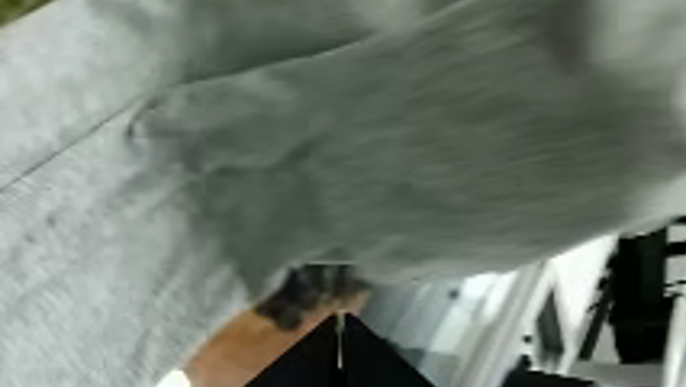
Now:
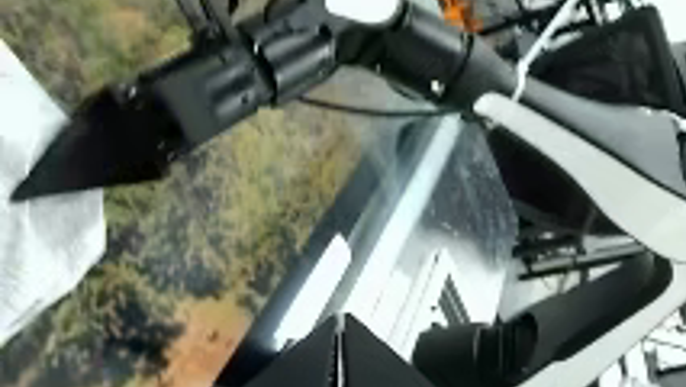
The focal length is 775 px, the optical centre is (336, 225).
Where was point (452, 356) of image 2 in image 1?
out of view
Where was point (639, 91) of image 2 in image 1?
out of view
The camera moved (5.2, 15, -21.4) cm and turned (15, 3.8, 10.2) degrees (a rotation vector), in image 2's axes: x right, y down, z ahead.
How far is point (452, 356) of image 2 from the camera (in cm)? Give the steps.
In image 1: out of view, so can't triangulate
Estimated depth ≈ 77.9 cm
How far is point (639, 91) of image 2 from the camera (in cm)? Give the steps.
In image 1: out of view, so can't triangulate
Estimated depth ≈ 160.7 cm
